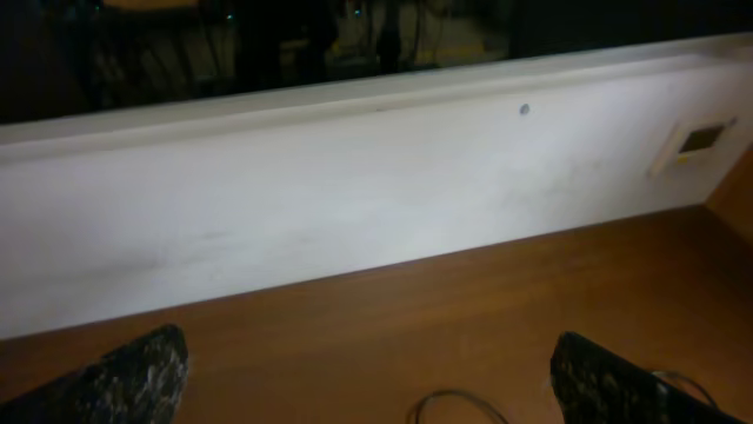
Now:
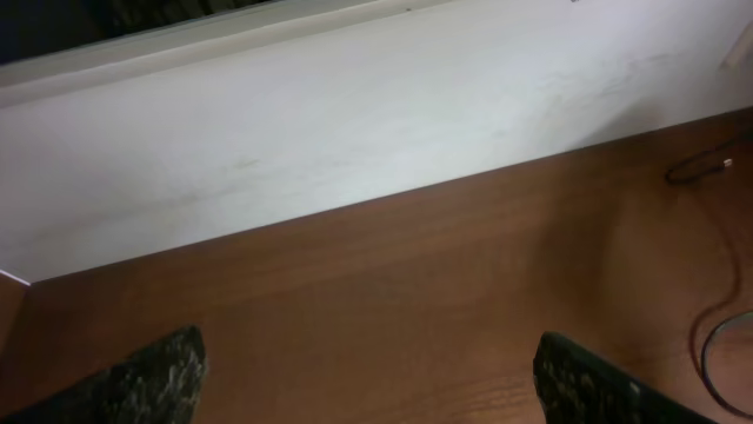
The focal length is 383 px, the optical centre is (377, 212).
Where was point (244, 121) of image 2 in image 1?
[224, 194]
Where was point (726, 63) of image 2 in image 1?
[650, 172]
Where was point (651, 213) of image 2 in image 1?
[596, 300]
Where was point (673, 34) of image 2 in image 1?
[606, 147]
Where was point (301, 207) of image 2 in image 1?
[269, 277]
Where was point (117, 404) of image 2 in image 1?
on the gripper
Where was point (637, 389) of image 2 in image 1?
on the gripper
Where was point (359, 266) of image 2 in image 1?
[323, 340]
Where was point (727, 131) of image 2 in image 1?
[656, 228]
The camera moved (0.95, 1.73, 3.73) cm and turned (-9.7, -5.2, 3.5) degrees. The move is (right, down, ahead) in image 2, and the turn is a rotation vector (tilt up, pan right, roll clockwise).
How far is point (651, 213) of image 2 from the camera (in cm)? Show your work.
Match in image 1: (596, 300)
Lens distortion: small
Corrected for the turn = (596, 300) rotated by (9.7, 5.2, -3.5) degrees = (643, 222)
Disparity in y = 222 - 213 = 9 px, too small to triangulate
Depth ≈ 68.9 cm
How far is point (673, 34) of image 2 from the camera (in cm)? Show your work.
Match in image 1: (606, 147)
Lens distortion: small
Corrected for the turn = (606, 147) rotated by (9.7, 5.2, -3.5) degrees = (662, 54)
Disparity in y = 54 - 34 = 20 px
Pixels from centre = 54 - 212 = -158 px
Depth = (focal length * move down - pixels from centre * move ahead) / disparity = (383 * 1.73 - (-158) * 3.73) / 20 = (662.59 - (-589.34)) / 20 = 1251.93 / 20 = 62.6 cm
